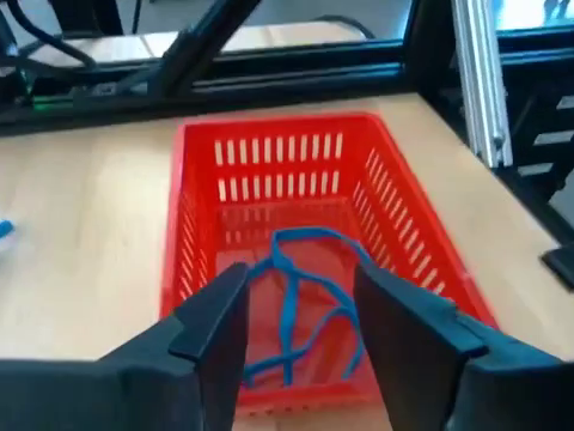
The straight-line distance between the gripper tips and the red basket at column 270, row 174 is 132 millimetres.
